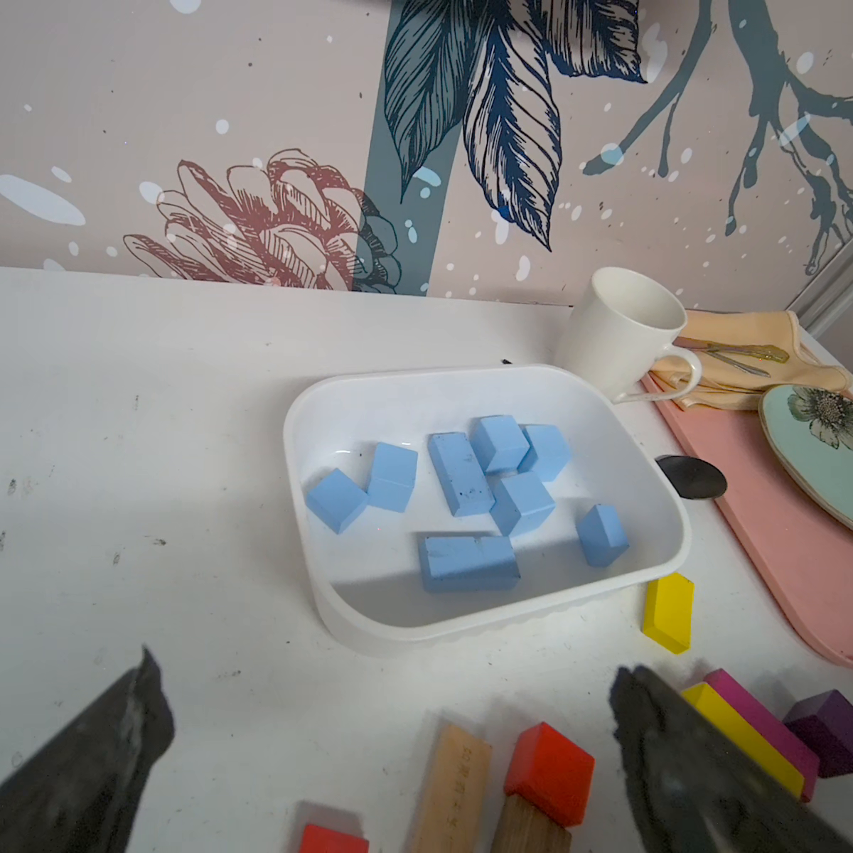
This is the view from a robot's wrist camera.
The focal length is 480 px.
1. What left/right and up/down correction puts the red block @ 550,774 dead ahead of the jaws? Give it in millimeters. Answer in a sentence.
In the wrist camera view, aligning the jaws with the red block @ 550,774 takes a move of 79 mm to the right and 157 mm down.
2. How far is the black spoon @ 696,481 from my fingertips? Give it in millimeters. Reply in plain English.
Straight-line range from the fingertips to the black spoon @ 696,481: 392 mm.
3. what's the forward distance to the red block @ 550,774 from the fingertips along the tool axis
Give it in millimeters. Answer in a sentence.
In the gripper's forward direction, the gap from the tips to the red block @ 550,774 measures 69 mm.
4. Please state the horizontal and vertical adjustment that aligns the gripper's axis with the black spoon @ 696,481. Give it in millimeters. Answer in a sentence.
The in-plane displacement from the gripper axis to the black spoon @ 696,481 amounts to 257 mm to the right and 133 mm down.
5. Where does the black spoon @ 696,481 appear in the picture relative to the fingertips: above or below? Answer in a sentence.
In the picture, the black spoon @ 696,481 is above the fingertips.
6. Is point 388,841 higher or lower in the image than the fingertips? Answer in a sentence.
In the image, point 388,841 appears lower than the fingertips.
